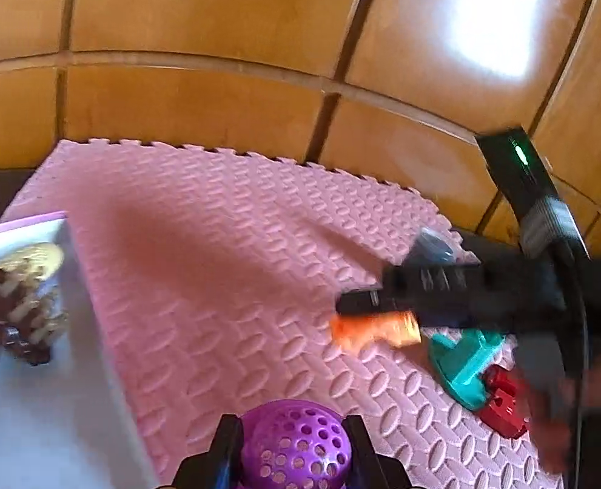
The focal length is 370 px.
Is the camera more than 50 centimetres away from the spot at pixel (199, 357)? No.
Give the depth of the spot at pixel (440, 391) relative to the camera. About 0.269 metres.
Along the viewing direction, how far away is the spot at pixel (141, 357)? About 0.215 metres.
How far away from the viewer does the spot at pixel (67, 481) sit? About 0.132 metres.
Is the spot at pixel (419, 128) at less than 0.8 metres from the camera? Yes.
